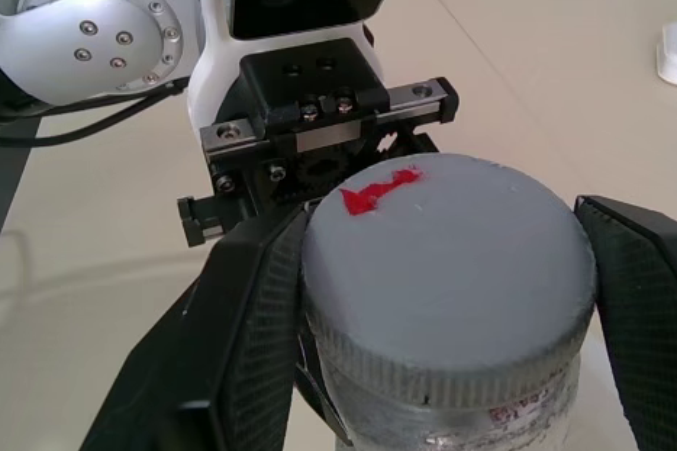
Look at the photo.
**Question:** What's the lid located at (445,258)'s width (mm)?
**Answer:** 45 mm.

